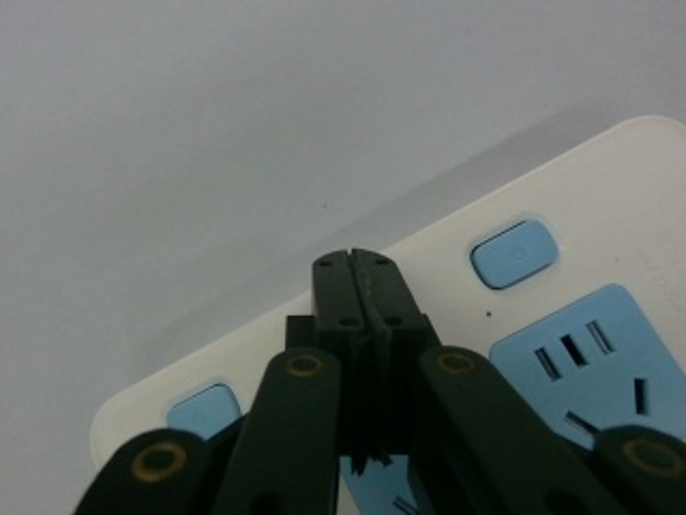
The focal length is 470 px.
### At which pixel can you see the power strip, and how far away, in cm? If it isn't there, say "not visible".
607,202, 11.3 cm

